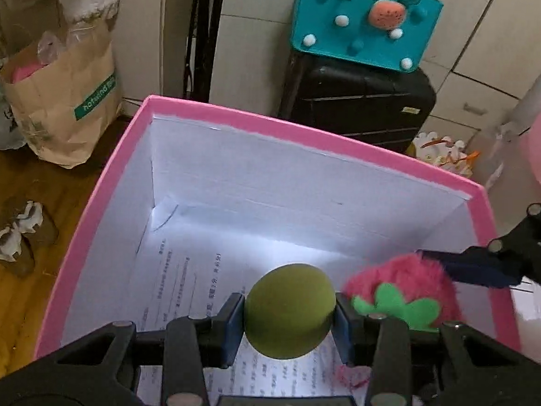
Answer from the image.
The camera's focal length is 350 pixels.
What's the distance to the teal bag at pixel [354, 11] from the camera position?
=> about 58.9 centimetres
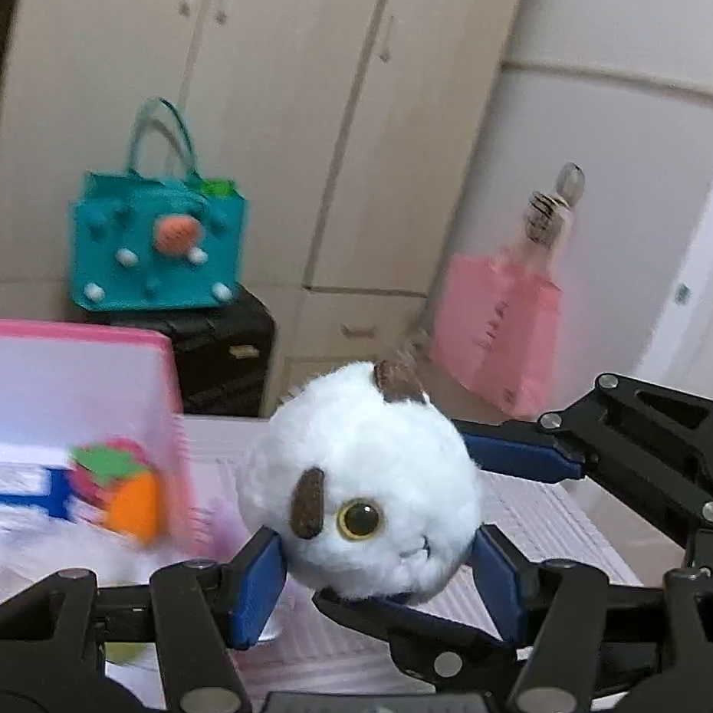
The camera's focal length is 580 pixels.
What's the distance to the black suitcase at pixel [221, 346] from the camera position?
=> about 98.8 centimetres
